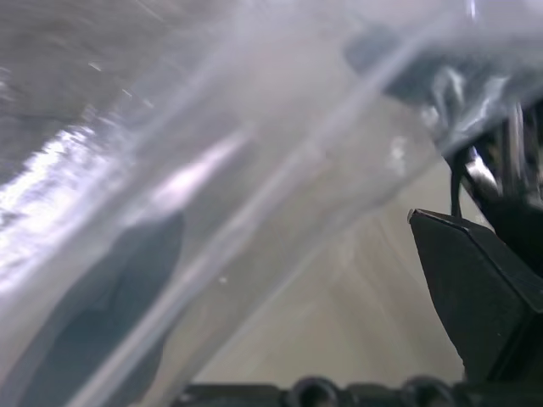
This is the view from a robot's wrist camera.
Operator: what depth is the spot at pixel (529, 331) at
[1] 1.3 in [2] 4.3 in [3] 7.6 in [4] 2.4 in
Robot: 4
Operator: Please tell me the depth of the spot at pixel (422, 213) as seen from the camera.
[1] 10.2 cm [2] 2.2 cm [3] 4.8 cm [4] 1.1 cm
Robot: 1
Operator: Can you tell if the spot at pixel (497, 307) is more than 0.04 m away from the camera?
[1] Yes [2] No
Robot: 1
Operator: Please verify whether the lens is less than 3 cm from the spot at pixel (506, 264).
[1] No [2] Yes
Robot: 1
